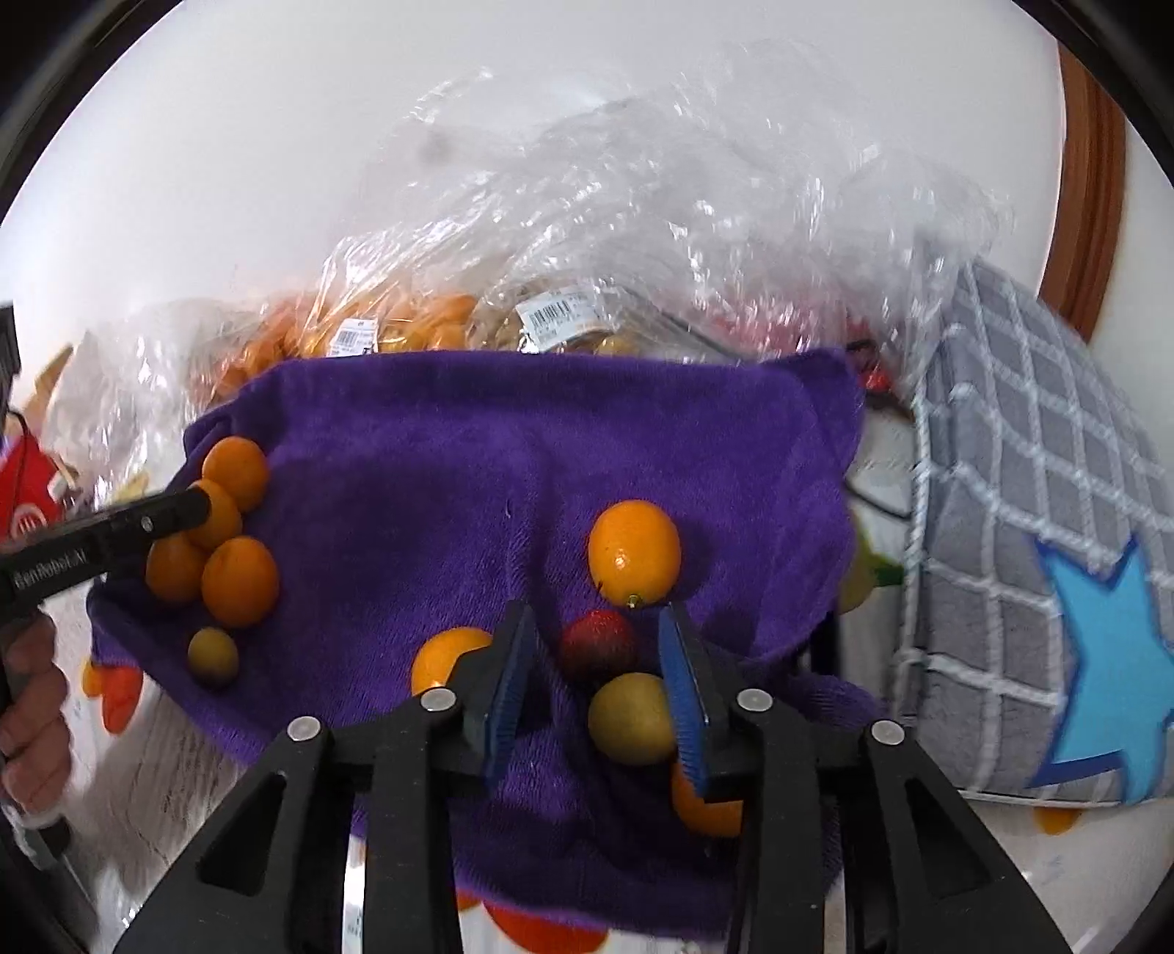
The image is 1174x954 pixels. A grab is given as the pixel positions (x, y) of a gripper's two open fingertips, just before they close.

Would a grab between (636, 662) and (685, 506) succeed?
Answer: No

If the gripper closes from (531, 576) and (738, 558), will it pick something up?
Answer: Yes

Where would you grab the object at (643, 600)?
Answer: [[560, 569], [710, 567]]

